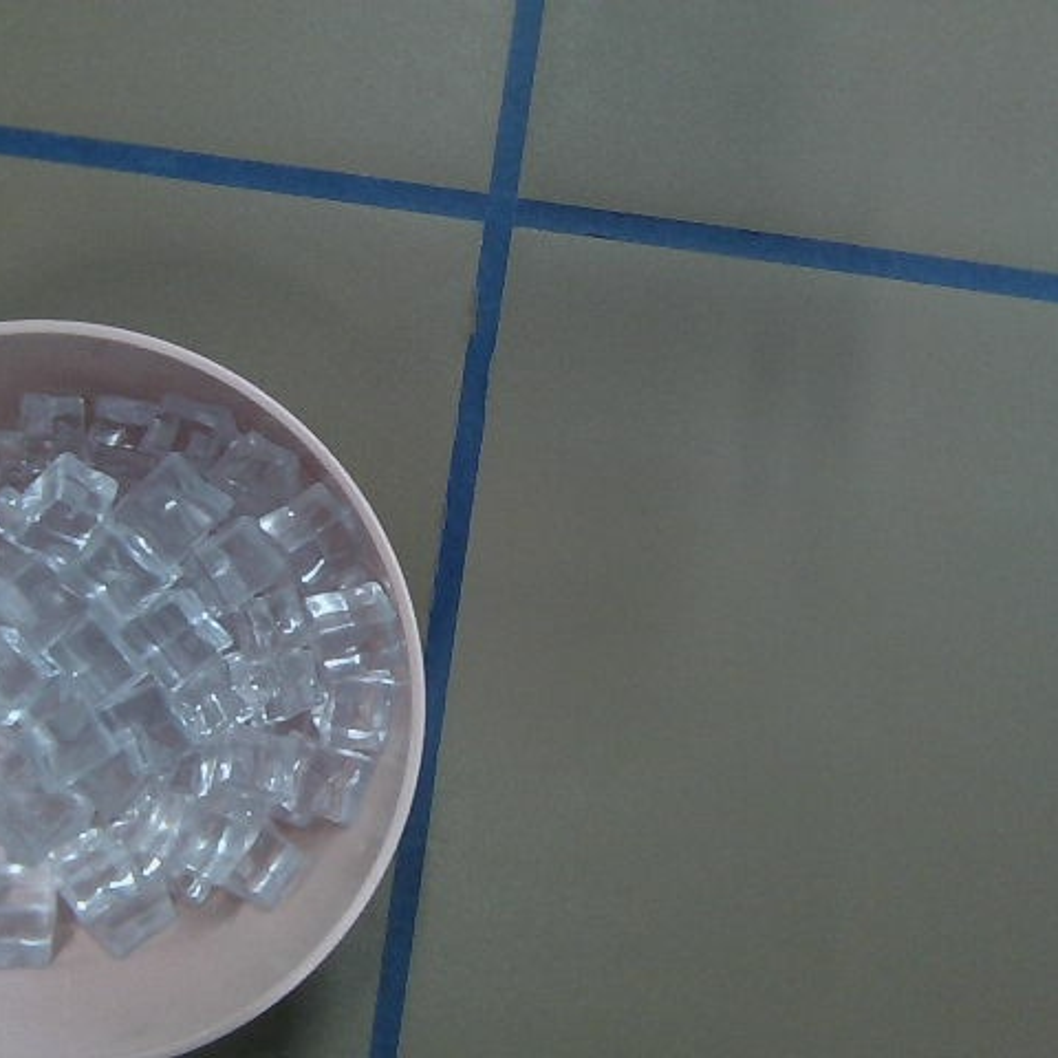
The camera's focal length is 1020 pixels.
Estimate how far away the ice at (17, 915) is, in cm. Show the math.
Physical size ≈ 3.0 cm
Endpoints: (16, 965), (20, 864)
Size in the image = sqrt((20 - 16)^2 + (965 - 864)^2) = 101 px
Depth = focal length * physical size / size in the image = 1020 * 3.0 / 101 = 30.3 cm
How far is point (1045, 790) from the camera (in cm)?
37.0
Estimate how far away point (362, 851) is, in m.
0.300
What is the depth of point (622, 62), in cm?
36.1
